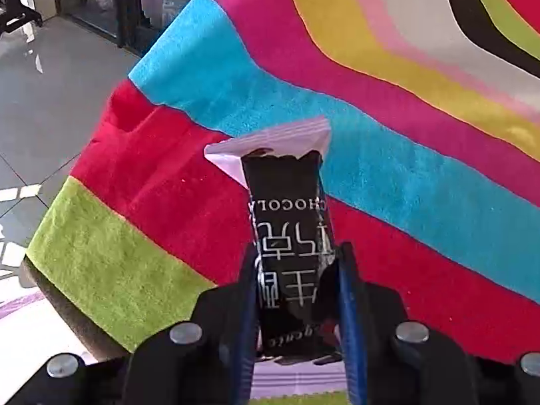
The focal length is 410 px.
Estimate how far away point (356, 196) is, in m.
0.196
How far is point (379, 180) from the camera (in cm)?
20.6
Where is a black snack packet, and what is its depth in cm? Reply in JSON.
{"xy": [289, 211], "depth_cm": 11.2}
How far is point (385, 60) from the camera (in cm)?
28.9
